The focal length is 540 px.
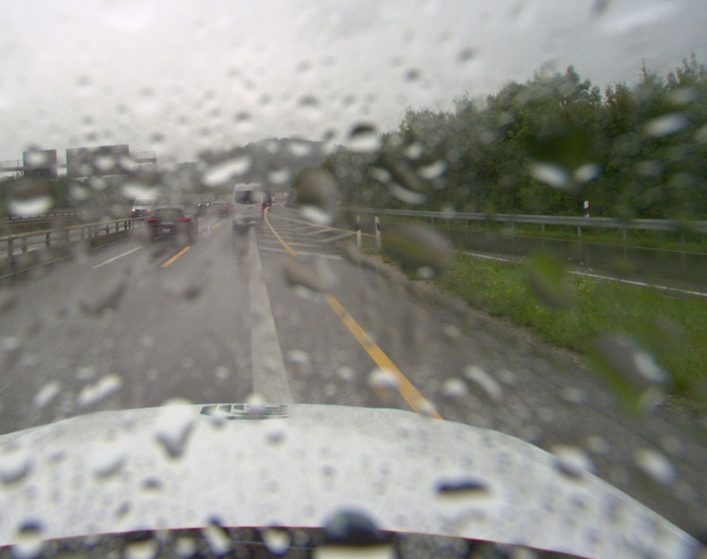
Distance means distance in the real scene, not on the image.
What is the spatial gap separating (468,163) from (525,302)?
29.8 metres

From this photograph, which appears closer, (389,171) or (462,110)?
(462,110)

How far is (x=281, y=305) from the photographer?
792 centimetres

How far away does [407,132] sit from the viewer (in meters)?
48.5

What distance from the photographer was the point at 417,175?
142 feet

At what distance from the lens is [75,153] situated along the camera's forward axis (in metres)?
69.4

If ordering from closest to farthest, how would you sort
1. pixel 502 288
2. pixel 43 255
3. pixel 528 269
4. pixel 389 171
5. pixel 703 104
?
pixel 502 288 < pixel 528 269 < pixel 43 255 < pixel 703 104 < pixel 389 171

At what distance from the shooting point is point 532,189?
29340 millimetres

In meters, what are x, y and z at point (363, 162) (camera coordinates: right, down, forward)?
(0.75, -12.39, 57.92)

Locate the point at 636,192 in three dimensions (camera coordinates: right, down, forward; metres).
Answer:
(10.56, -3.52, 23.33)

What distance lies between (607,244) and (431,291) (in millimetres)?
13092

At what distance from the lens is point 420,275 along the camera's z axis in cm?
1112

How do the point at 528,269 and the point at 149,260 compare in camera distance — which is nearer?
the point at 528,269

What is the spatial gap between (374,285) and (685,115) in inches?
705

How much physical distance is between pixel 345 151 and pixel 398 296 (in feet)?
195

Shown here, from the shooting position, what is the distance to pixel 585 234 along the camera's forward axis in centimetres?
2186

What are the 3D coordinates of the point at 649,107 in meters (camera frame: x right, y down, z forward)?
(11.29, -6.82, 23.38)

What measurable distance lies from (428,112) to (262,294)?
37.1m

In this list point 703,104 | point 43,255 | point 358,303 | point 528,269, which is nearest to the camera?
point 358,303

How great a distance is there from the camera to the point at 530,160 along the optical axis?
2878cm

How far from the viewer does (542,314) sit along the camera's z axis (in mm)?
7159

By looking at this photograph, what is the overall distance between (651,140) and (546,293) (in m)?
17.3

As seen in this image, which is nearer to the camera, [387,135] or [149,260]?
[149,260]
